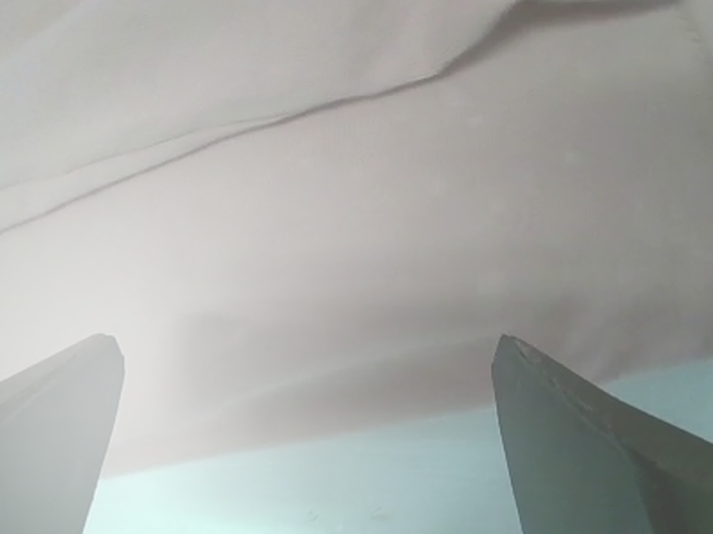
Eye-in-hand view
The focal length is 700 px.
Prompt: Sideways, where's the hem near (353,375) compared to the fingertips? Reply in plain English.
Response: Centering the tool tip on the hem near (353,375) calls for a sideways translation of 1.1 cm to the right.

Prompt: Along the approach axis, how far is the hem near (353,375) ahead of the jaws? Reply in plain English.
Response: The gripper's remaining advance to be level with the hem near (353,375) is 0.9 cm.

